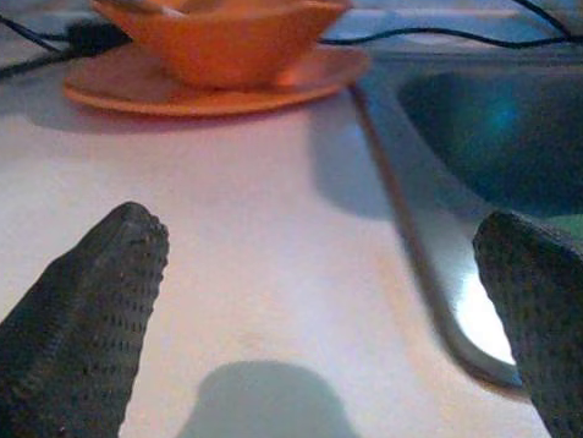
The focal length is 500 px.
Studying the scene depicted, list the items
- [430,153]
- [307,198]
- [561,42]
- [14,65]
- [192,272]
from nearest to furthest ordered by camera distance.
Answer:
[192,272]
[307,198]
[430,153]
[14,65]
[561,42]

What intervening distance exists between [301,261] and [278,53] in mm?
203

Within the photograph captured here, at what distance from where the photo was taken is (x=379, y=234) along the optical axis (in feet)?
0.627

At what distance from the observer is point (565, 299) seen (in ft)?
0.239

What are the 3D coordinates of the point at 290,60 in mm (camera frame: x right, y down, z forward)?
(-1, -114, 351)

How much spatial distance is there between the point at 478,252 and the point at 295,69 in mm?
309

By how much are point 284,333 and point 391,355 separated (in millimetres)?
30

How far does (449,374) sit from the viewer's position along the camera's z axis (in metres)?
0.131

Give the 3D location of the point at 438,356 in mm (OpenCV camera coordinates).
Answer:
(39, 37, 137)

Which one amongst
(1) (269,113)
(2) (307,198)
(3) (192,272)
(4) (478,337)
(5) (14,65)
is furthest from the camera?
(5) (14,65)

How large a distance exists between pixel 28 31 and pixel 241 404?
1.659ft

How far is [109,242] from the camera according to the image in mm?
82

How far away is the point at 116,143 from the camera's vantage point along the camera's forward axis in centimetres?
27.8

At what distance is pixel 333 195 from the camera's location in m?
0.221

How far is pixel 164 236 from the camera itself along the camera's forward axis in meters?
0.104

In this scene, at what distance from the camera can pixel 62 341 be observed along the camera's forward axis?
6.3cm

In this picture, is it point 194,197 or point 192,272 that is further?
point 194,197

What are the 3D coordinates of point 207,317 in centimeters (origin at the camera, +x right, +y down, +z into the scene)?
(-2.6, 3.0, 15.1)

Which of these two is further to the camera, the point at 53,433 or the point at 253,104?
the point at 253,104

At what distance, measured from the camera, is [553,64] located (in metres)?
0.464

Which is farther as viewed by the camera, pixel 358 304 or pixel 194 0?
pixel 194 0

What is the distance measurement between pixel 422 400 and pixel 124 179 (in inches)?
6.71
